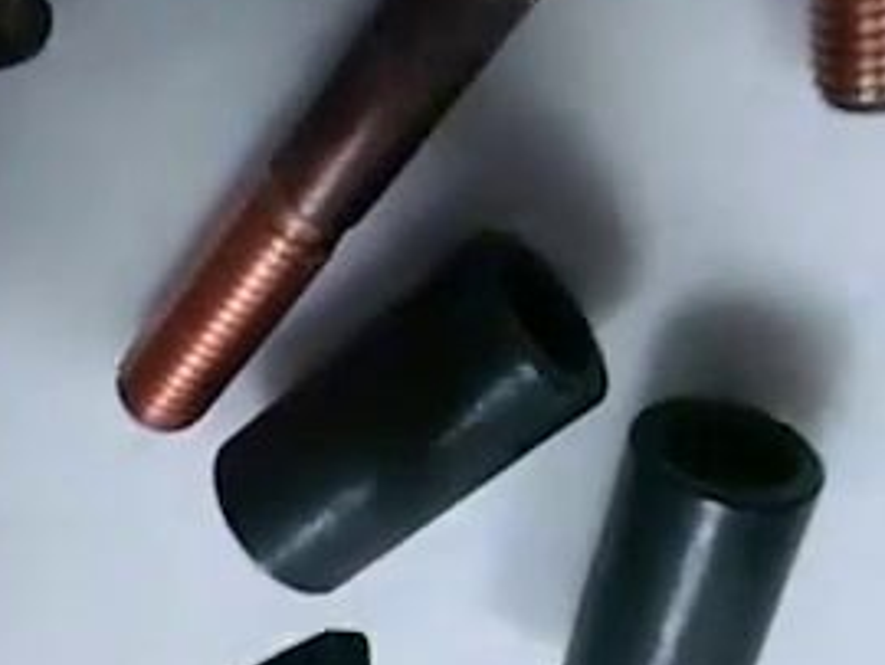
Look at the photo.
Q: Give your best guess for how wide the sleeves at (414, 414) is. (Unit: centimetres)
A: 1.7 centimetres
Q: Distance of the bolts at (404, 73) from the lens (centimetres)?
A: 11.6 centimetres
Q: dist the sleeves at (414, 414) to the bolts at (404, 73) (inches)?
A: 1.1 inches
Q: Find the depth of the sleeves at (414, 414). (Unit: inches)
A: 5.0 inches
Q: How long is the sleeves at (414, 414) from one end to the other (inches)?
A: 1.5 inches
